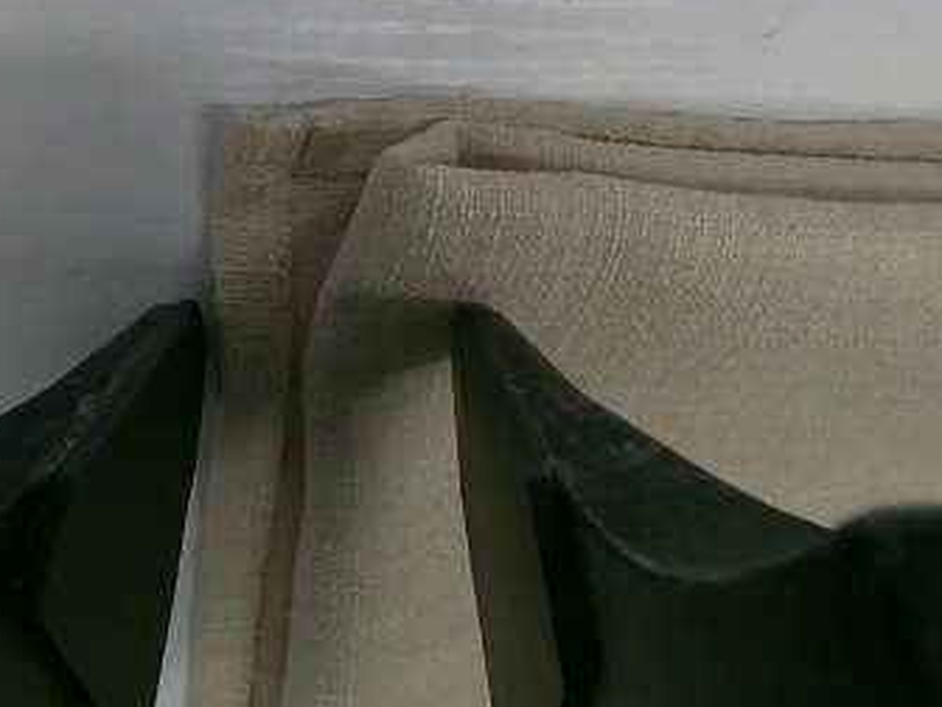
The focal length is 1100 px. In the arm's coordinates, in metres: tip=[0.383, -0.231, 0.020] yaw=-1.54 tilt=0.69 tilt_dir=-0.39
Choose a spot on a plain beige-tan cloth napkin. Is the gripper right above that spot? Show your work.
Plain beige-tan cloth napkin: at (859, 315)
Going straight down, the gripper lands at: (323, 326)
Offset right in the image ~ 0.087 m
Offset up in the image ~ -0.008 m
Image right, in the arm's axes = (cos(yaw), sin(yaw)) = (cos(-1.54), sin(-1.54)) = (0.031, -1.000)
Image up, in the arm's axes = (-sin(yaw), cos(yaw)) = (1.000, 0.031)
Move = offset right * image right + offset up * image up = 0.087 * (0.031, -1.000) + (-0.008) * (1.000, 0.031) = (-0.005, -0.087) m
Goal = tip + move = (0.383, -0.231) + (-0.005, -0.087) = (0.378, -0.318) m
Length of the move = sqrt((-0.005)**2 + (-0.087)**2) = 0.087 m
Lined up (within 0.02 m)? 0.087 >= 0.02, so no
